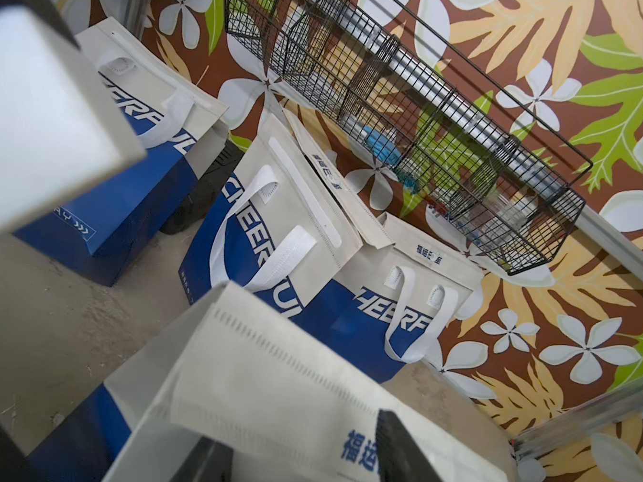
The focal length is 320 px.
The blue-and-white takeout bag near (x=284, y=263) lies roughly 219 mm from the fingertips.
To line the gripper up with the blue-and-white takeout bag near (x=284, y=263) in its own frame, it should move 20 mm left and 62 mm down.
